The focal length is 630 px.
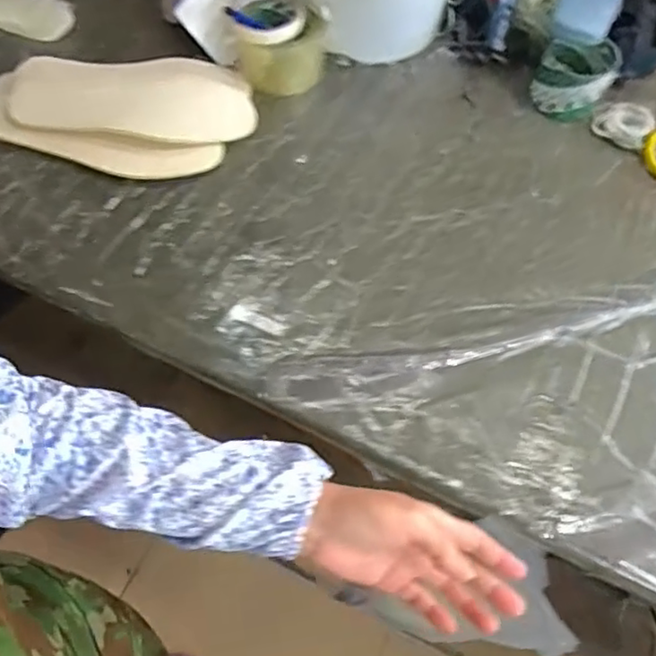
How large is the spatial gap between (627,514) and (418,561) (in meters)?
0.225

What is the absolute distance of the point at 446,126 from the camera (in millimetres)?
768

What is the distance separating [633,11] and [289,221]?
1.594 feet

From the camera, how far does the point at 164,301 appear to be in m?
0.640

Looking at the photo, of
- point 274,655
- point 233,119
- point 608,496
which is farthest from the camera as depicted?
point 274,655

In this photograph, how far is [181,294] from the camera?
64.3 centimetres

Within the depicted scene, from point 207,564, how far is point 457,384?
81.4cm

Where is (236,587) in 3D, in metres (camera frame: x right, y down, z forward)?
(-0.181, 0.509, 1.196)

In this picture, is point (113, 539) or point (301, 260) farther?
point (113, 539)

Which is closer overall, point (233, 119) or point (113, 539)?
point (233, 119)

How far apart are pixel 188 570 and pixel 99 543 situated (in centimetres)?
18.5

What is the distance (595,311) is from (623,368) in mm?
65

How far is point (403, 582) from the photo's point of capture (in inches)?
16.88

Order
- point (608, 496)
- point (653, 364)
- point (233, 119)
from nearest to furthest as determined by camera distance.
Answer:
point (608, 496) → point (653, 364) → point (233, 119)

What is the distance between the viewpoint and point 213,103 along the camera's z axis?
72.4cm

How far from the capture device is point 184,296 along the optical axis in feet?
2.111

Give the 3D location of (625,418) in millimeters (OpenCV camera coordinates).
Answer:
(271, 84, 594)

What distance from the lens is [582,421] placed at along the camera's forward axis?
0.592 metres

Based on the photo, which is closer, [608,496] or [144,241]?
[608,496]

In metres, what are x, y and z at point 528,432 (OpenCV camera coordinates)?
(0.182, 0.097, 0.586)

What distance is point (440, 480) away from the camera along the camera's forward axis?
1.820 ft

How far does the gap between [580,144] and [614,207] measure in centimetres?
9.3

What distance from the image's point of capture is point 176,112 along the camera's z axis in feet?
2.305
